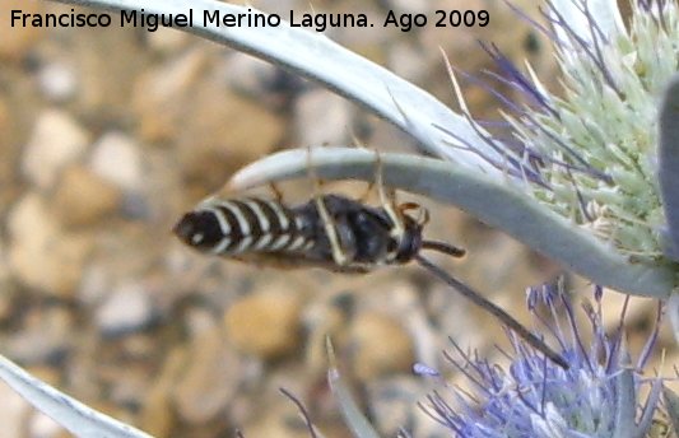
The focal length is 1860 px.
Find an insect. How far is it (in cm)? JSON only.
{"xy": [330, 241], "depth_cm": 9.6}
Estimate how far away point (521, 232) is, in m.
0.091
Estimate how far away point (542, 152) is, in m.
0.112
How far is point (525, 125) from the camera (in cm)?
11.3
